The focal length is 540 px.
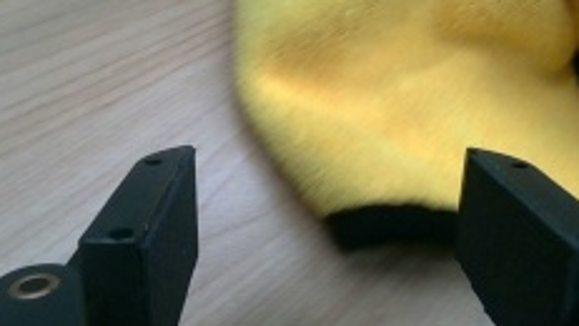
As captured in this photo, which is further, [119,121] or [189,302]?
[119,121]

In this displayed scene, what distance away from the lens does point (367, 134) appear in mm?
153

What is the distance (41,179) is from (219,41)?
7.1 centimetres

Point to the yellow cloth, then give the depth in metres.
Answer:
(422,18), 0.166 metres

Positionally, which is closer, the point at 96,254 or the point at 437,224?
the point at 96,254

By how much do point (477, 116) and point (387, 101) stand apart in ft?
0.095

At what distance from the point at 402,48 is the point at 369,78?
0.047ft

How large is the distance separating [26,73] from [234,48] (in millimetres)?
62

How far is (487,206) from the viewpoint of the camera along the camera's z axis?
3.52 inches

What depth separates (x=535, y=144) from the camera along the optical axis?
0.167 meters

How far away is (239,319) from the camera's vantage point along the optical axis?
0.407 feet

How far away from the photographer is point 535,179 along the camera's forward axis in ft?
0.284

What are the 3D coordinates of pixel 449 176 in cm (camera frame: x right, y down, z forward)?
(4.3, 0.4, 14.8)

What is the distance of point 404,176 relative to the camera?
0.142 meters

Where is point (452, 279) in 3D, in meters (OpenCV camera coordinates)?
(0.041, 0.030, 0.140)

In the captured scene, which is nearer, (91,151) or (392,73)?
(91,151)

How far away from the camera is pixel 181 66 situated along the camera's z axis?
0.542ft

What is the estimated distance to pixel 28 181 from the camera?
0.440 feet
